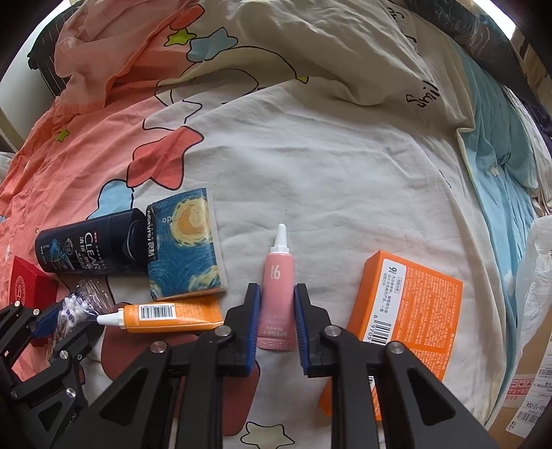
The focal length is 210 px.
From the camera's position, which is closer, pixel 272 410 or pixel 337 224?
pixel 272 410

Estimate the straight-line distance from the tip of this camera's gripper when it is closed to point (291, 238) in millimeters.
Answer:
36

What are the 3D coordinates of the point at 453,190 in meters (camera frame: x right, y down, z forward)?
(0.181, -0.047, 0.157)

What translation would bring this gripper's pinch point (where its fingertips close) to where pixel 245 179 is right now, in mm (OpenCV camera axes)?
(-23, -76, 16)

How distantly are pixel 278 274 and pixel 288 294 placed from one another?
12 millimetres

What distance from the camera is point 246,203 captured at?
14.1 centimetres

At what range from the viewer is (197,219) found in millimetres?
115

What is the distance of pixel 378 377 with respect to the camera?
61 millimetres

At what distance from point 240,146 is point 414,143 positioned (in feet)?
0.553

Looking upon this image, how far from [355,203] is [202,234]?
0.345ft

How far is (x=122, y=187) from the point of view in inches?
5.69

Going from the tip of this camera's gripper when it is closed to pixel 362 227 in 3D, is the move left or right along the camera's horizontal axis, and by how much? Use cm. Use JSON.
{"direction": "right", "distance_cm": 5.8}

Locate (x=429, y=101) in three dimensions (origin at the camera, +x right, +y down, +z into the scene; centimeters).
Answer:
(17.8, -15.7, 16.0)

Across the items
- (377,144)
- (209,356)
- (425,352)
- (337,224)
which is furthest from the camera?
(377,144)

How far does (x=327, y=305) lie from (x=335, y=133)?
0.468 feet

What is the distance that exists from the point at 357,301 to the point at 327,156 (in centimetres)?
11.0

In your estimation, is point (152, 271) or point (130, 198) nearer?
point (152, 271)

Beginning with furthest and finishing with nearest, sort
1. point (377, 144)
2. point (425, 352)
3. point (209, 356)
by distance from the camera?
point (377, 144), point (425, 352), point (209, 356)

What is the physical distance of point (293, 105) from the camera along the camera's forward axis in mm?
174

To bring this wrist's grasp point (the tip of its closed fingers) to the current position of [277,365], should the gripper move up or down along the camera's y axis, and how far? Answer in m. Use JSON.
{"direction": "down", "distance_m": 0.039}

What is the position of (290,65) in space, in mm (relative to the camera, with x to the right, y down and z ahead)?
(17, -198, 188)

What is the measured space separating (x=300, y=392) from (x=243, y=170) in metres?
0.153

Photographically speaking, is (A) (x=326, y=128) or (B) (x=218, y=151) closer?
(B) (x=218, y=151)

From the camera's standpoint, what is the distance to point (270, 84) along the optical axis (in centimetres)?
19.6

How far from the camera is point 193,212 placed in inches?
4.58

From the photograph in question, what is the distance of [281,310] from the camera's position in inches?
4.34
